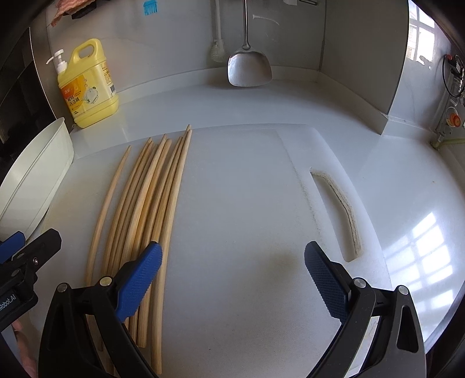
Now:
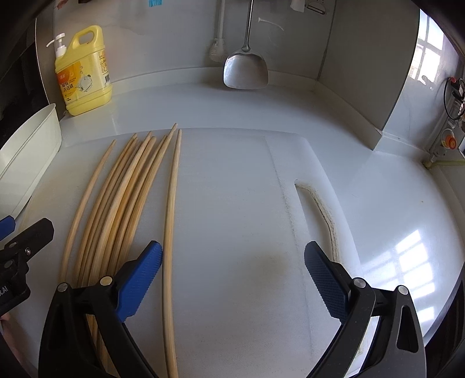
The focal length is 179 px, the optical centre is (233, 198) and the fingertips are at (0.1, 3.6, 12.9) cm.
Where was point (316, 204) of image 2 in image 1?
[333, 190]
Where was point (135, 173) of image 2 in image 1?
[155, 174]
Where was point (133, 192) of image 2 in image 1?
[156, 193]
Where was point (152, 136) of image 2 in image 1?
[167, 139]
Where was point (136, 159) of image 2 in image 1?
[154, 161]
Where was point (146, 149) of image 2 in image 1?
[164, 150]
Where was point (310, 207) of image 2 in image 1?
[327, 193]
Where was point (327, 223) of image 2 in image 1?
[345, 207]
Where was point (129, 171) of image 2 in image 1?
[149, 173]
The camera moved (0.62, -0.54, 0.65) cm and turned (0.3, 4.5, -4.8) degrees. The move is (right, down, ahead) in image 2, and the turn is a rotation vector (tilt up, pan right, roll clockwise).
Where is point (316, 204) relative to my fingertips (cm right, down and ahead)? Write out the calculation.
Match in image 1: (333, 190)
Lens distortion: too large to triangulate
Estimated depth ≈ 15.3 cm
Right of the camera ≈ 7.7 cm
Down from the camera ≈ 0.6 cm
Offset = (right, down, depth) - fingertips = (7.7, 0.6, 15.3) - (0.1, 3.6, 12.9) = (7.6, -3.0, 2.4) cm
Between the fingers? no
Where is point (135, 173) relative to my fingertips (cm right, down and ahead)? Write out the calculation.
Match in image 1: (155, 174)
Lens distortion: too large to triangulate
Estimated depth ≈ 14.7 cm
Right of the camera ≈ -9.1 cm
Down from the camera ≈ -2.4 cm
Offset = (right, down, depth) - fingertips = (-9.1, -2.4, 14.7) - (0.1, 3.6, 12.9) = (-9.2, -6.0, 1.8) cm
Between the fingers? no
